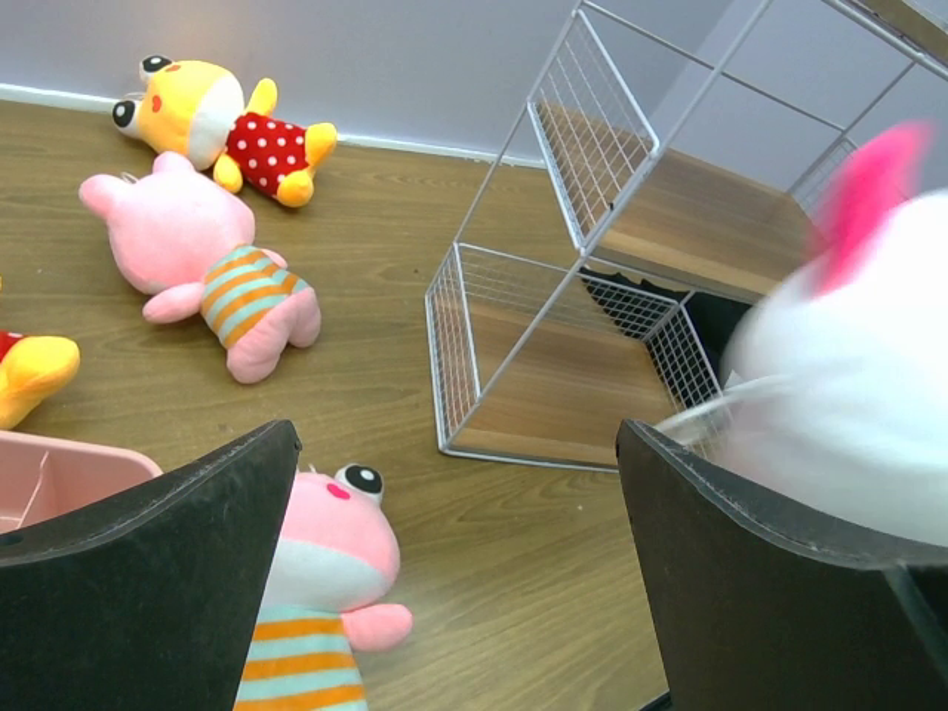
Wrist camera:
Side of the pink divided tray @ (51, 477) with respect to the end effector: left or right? left
